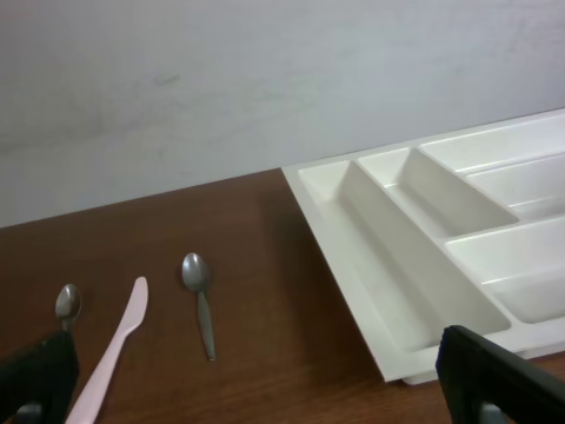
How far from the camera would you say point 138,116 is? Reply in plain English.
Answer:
56.0 centimetres from the camera.
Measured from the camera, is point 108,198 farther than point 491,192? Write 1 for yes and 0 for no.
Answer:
1
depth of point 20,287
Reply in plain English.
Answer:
I'd say 42.9 centimetres.
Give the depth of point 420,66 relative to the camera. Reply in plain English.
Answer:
That's 61.5 centimetres.
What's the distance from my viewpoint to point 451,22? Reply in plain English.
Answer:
59.5 centimetres, roughly.
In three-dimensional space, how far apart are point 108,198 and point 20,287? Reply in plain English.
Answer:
About 21.0 centimetres.
